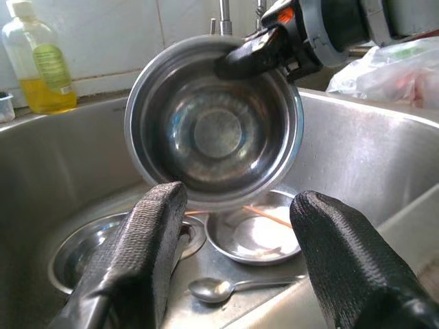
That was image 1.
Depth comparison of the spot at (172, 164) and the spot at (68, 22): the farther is the spot at (68, 22).
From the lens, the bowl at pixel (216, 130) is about thirty centimetres away.
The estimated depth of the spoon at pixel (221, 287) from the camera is thirty-five centimetres.
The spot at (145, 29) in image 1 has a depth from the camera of fifty-two centimetres.
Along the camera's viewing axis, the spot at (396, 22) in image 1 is seventeen centimetres out.
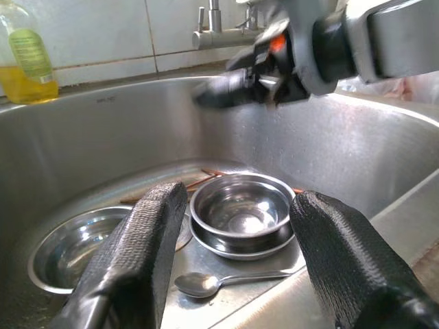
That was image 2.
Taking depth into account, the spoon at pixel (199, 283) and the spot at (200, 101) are twenty-two centimetres apart.
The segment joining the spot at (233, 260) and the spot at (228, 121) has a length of twenty-six centimetres.
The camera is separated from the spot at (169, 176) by fifty-seven centimetres.
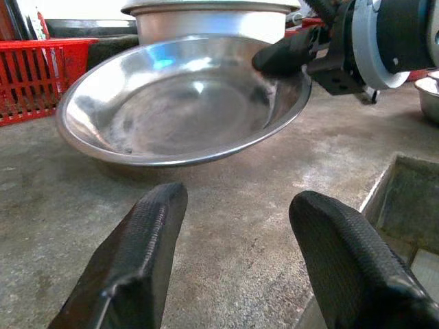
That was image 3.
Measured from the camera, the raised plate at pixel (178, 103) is twenty-six centimetres away.
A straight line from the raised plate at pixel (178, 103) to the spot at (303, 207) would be eighteen centimetres long.
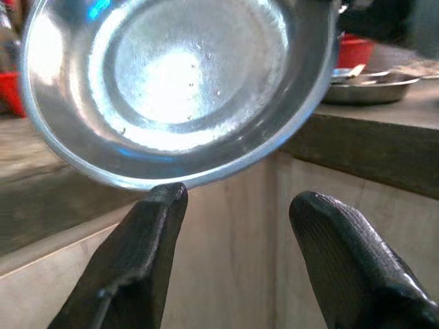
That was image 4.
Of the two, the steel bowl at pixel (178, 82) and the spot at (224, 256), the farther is the spot at (224, 256).
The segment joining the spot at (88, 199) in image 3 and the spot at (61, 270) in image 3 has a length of six centimetres.
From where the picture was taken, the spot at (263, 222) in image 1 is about forty-seven centimetres away.
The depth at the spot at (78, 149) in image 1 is forty-seven centimetres.
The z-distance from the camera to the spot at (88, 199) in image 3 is seventeen centimetres.
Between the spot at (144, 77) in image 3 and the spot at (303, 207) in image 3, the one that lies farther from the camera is the spot at (144, 77) in image 3.
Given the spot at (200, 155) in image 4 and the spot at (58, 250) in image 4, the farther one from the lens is the spot at (58, 250) in image 4.
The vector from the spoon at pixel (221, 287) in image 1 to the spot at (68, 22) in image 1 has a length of forty-eight centimetres.
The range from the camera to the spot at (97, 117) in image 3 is twenty-three centimetres.
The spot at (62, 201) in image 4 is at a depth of thirty-one centimetres.
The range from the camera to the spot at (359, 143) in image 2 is thirty-five centimetres.
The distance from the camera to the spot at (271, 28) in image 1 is twenty-one centimetres.
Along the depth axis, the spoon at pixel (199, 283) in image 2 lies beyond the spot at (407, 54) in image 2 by nineteen centimetres.
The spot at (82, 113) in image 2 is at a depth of forty-six centimetres.
